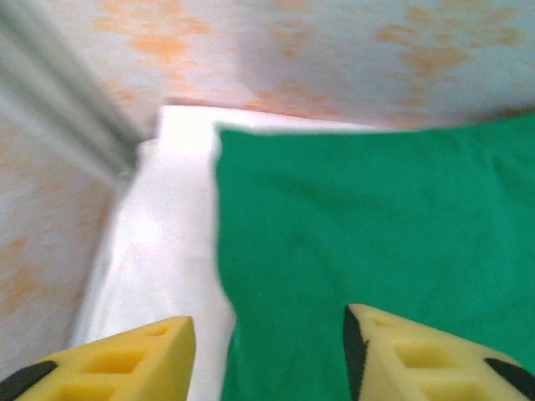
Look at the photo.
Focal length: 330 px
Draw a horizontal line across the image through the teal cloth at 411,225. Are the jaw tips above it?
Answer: No.
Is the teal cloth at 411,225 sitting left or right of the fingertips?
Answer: The teal cloth at 411,225? right.
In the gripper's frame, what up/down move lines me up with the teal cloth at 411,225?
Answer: Move the gripper 26 mm down.
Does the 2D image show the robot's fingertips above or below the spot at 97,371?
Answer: In the 2D image, the robot's fingertips are above the spot at 97,371.
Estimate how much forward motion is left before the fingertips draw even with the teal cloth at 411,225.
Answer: Roughly 101 mm ahead of the tips.
